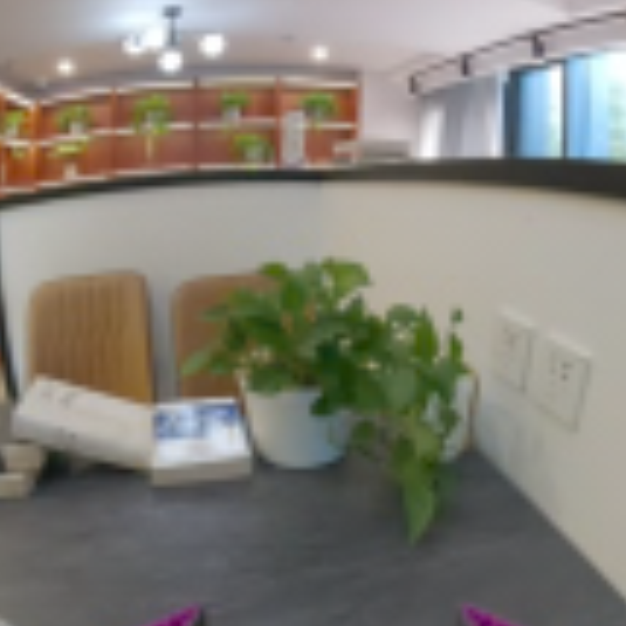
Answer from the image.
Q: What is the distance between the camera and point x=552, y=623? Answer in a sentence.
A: From the lens, point x=552, y=623 is about 39.1 cm away.
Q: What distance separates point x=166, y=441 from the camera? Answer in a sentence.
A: Looking through the camera, point x=166, y=441 is about 70.2 cm away.
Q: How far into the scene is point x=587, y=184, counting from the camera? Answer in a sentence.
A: The scene depth at point x=587, y=184 is 48.9 cm.
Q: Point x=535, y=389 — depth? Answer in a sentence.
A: The image puts point x=535, y=389 at a depth of 60.5 cm.
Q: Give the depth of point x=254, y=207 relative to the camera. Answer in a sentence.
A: From the viewpoint of this photo, point x=254, y=207 is 167.3 cm away.
